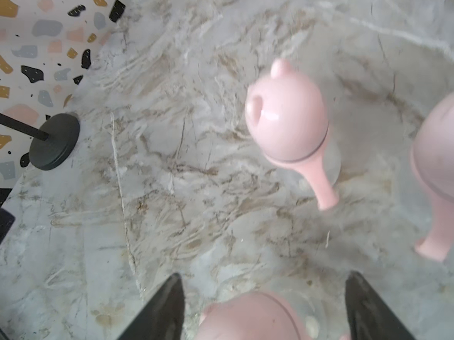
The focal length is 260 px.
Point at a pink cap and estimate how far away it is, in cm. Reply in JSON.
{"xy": [285, 106], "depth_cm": 18.5}
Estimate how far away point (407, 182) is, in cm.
30.7
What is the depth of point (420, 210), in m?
0.29
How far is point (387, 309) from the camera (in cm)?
7.5
